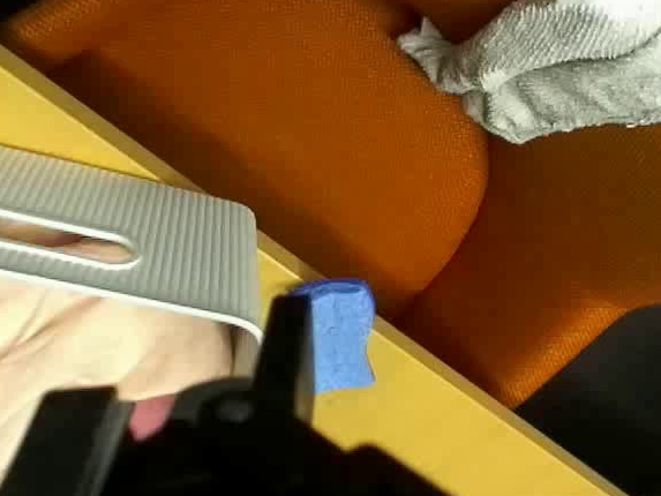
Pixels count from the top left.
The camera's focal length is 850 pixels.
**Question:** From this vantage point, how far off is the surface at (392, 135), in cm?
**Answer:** Maybe 97.0 centimeters.

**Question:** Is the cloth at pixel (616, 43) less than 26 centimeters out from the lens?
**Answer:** No.

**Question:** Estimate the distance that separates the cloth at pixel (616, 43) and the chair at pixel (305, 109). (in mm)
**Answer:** Roughly 442 millimeters in a straight line.

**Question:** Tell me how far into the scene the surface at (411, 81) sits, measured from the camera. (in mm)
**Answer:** The surface at (411, 81) sits about 936 millimeters away.

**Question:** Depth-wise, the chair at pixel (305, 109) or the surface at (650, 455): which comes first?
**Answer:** The chair at pixel (305, 109) is closer.

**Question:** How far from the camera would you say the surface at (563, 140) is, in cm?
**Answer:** Roughly 82.5 centimeters.

